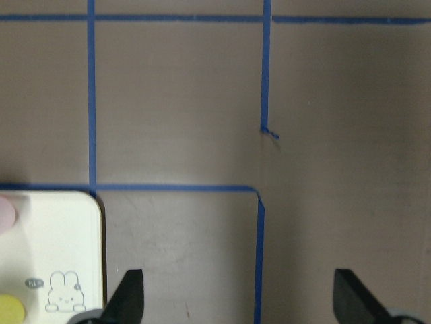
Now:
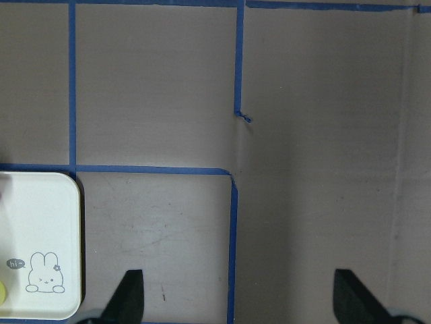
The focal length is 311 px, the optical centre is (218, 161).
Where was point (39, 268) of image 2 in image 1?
[59, 288]
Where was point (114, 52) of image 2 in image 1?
[135, 65]
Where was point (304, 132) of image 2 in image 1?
[333, 147]
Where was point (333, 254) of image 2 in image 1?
[360, 270]
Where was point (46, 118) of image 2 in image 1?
[65, 134]
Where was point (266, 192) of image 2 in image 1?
[293, 208]
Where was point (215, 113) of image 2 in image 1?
[241, 128]
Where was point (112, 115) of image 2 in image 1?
[133, 130]
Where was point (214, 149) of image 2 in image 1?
[240, 165]
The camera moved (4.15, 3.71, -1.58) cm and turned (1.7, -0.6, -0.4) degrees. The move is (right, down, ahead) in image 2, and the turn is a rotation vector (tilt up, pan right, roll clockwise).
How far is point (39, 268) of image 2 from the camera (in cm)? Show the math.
In image 1: (59, 288)
Lens distortion: small
Without the rotation = (59, 288) rotated by (-1.7, 0.6, 0.4) degrees = (60, 297)
Parallax in y = 297 − 268 = 29 px
Pixels from centre = 297 − 161 = 136 px
Depth = (focal length × move down − pixels from centre × move ahead) / parallax = (311 × 3.71 − 136 × (-1.58)) / 29 = (1153.81 − (-214.88)) / 29 = 1368.69 / 29 = 47.2 cm
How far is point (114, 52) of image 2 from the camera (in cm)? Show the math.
In image 1: (135, 65)
Lens distortion: small
Without the rotation = (135, 65) rotated by (-1.7, 0.6, 0.4) degrees = (140, 75)
Parallax in x = 140 − 114 = 26 px
Pixels from centre = 140 − 218 = -78 px
Depth = (focal length × move right − pixels from centre × move ahead) / parallax = (311 × 4.15 − (-78) × (-1.58)) / 26 = (1290.65 − 123.24) / 26 = 1167.41 / 26 = 44.9 cm
